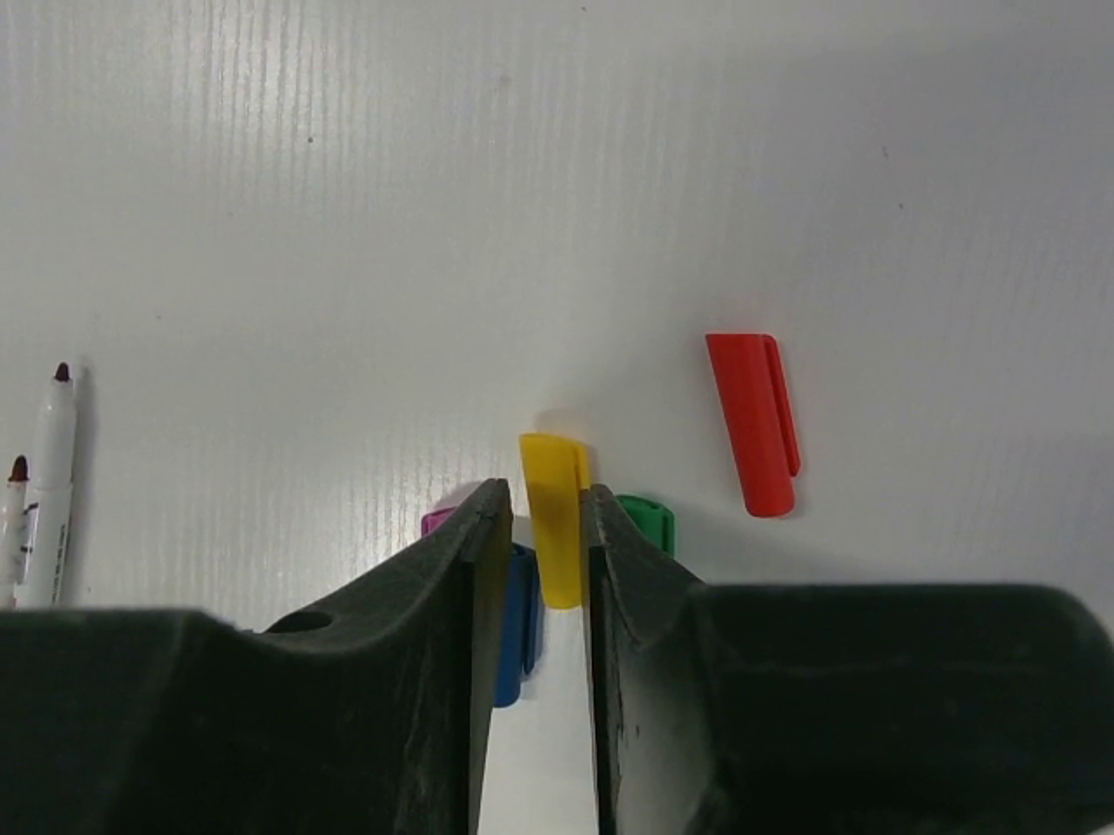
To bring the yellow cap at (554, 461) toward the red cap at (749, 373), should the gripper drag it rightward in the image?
Yes.
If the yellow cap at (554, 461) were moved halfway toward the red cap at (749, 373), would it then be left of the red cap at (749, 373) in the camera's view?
Yes.
